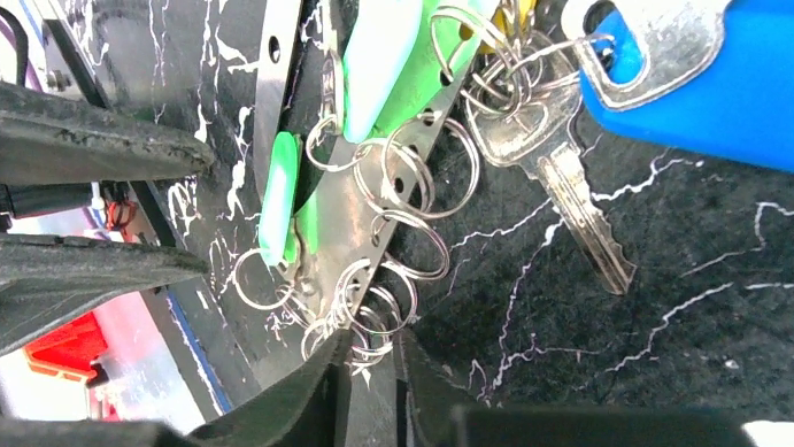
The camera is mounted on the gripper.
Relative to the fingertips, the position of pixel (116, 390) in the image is lower.
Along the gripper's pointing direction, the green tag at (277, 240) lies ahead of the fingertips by 4 cm.
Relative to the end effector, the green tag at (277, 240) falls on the left.
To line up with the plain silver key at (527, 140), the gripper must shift right.
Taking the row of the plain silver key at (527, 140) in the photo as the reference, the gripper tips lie below it.
